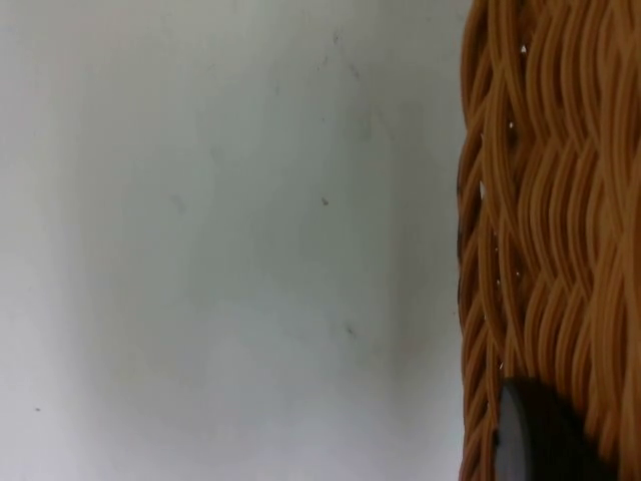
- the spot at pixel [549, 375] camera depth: 0.126 m
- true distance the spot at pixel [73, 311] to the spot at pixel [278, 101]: 0.111 m
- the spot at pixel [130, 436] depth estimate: 0.228 m
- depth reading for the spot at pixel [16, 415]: 0.209 m
